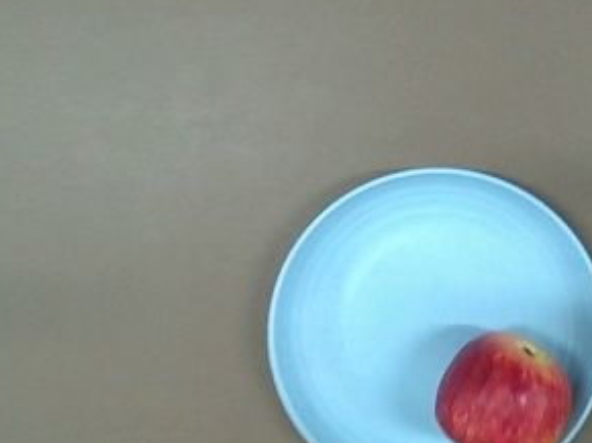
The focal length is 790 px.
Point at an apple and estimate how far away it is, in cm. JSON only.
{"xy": [505, 392], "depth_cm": 44.1}
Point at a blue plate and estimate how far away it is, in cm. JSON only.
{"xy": [427, 260], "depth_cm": 48.1}
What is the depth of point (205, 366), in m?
0.50
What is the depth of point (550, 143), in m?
0.48
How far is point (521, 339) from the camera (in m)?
0.47
